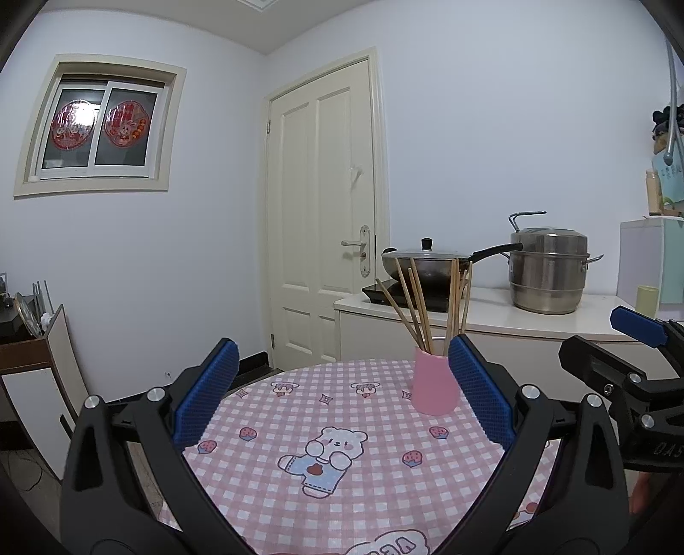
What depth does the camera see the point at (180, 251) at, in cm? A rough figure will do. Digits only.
133
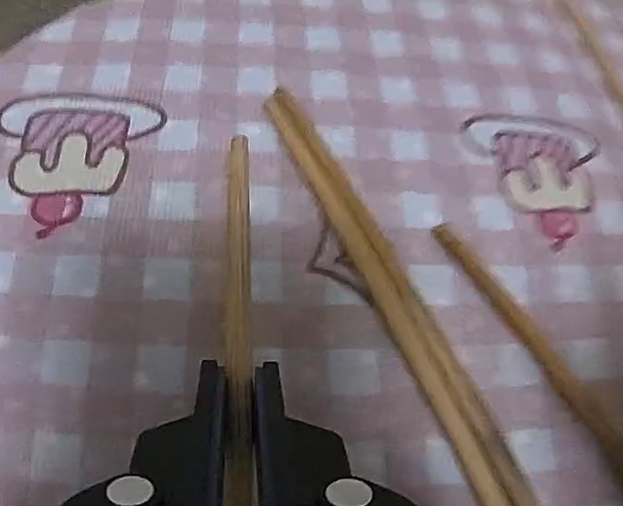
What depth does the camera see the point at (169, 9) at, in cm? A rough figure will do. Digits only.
20
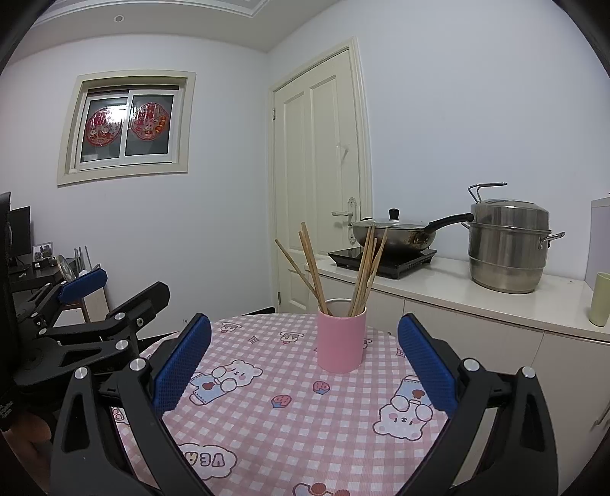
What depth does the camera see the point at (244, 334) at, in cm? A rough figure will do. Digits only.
48
